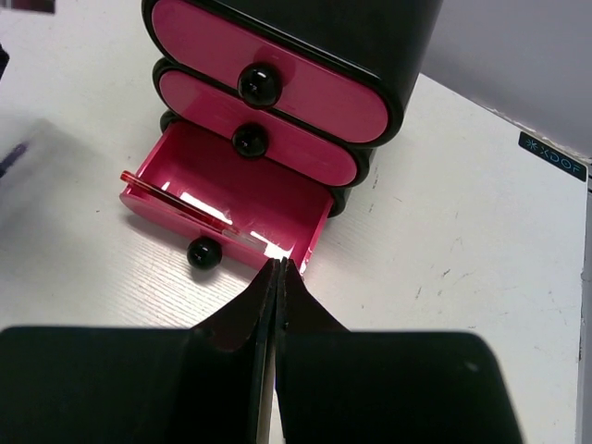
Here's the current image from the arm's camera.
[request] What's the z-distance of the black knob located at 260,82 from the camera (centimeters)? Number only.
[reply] 23.6
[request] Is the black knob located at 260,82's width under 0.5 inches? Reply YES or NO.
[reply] NO
